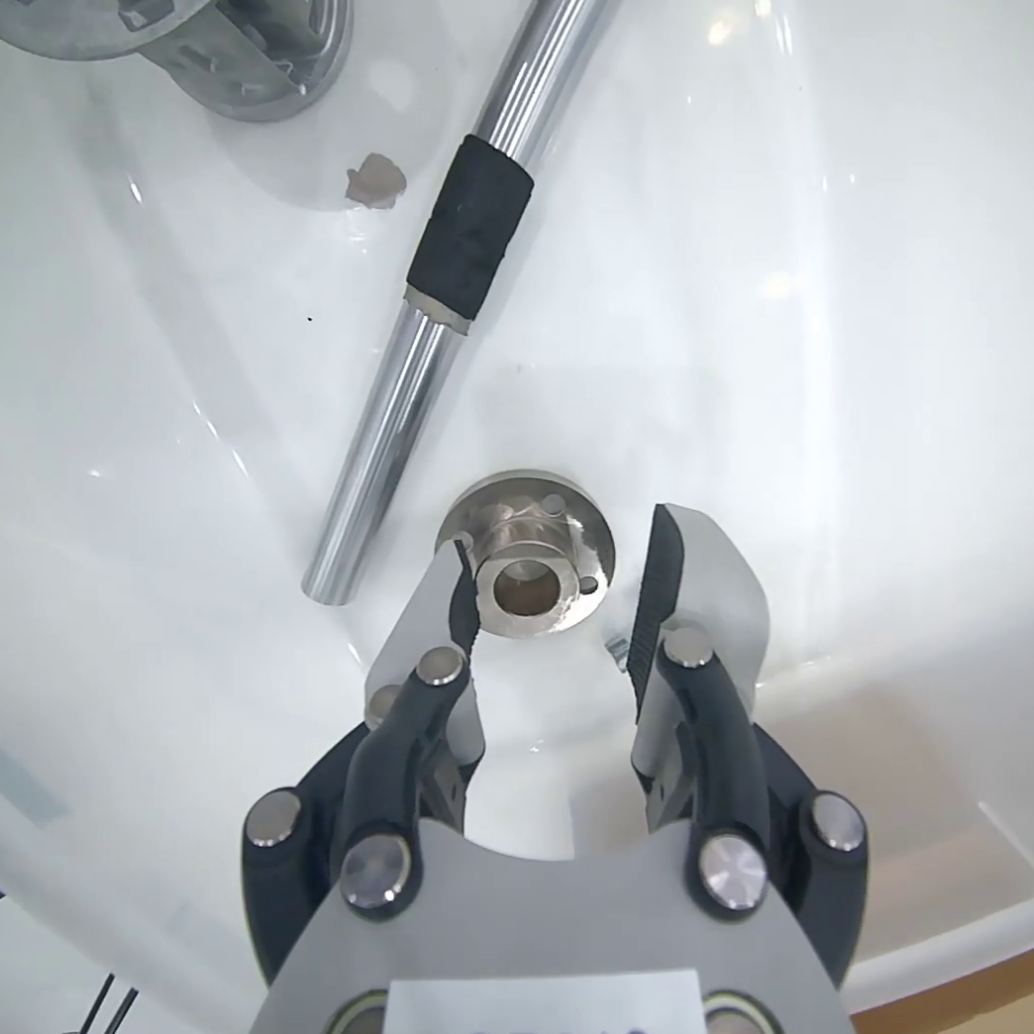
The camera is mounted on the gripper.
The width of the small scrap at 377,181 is 0.5 inches.
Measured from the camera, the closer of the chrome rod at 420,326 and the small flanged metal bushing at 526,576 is the chrome rod.
